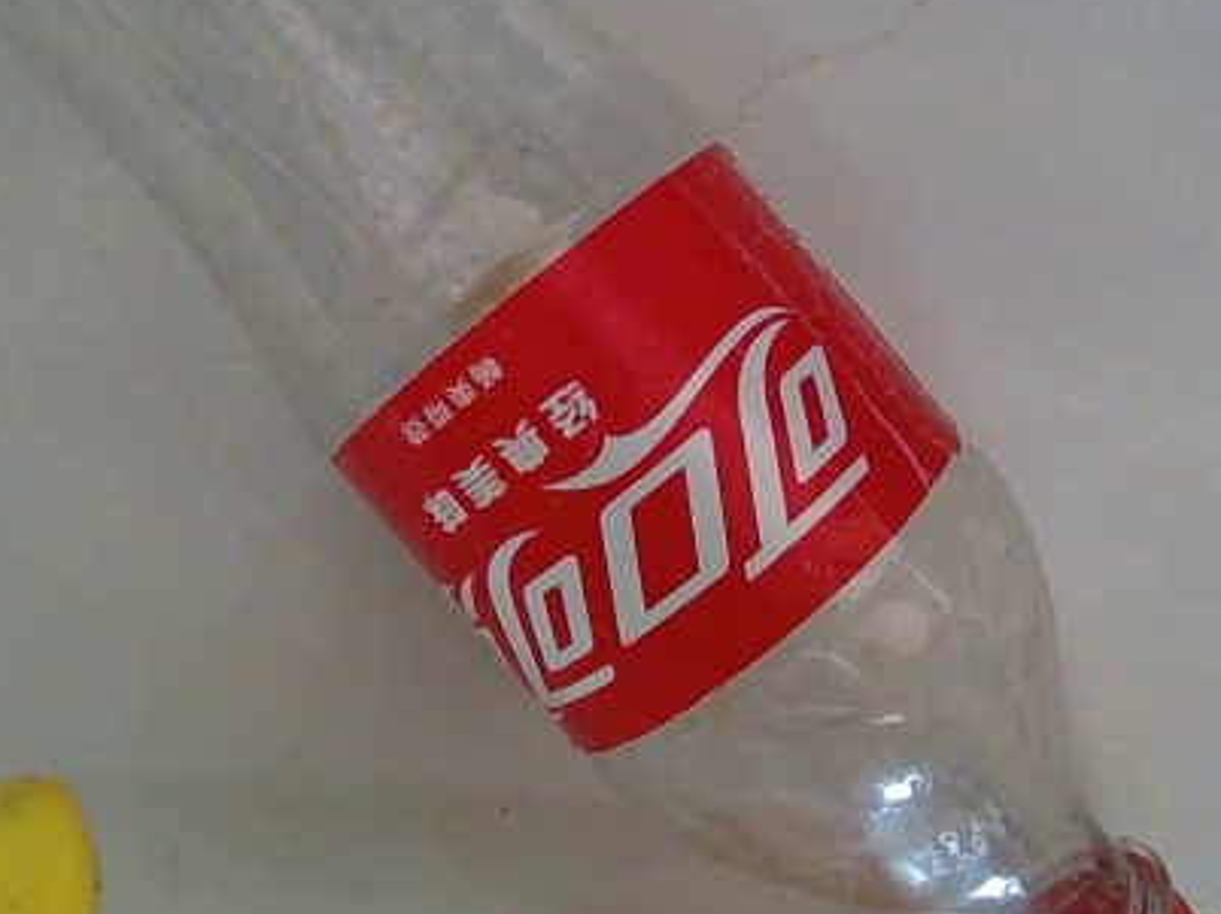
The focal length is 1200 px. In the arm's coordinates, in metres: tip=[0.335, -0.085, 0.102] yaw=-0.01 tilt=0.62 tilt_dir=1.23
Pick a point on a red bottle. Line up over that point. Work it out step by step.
Red bottle: at (636, 457)
Spot straight below the gripper: (608, 759)
Error right in the image ~ 0.001 m
Error up in the image ~ 0.032 m
Image right, in the arm's axes = (cos(yaw), sin(yaw)) = (cos(-0.01), sin(-0.01)) = (1.000, -0.010)
Image up, in the arm's axes = (-sin(yaw), cos(yaw)) = (0.010, 1.000)
Move = error right * image right + error up * image up = 0.001 * (1.000, -0.010) + 0.032 * (0.010, 1.000) = (0.001, 0.032) m
Target = tip + move = (0.335, -0.085) + (0.001, 0.032) = (0.336, -0.053) m
Distance to move = sqrt(0.001**2 + 0.032**2) = 0.032 m
Lined up before the move (within 0.02 m)? 0.032 >= 0.02, so no
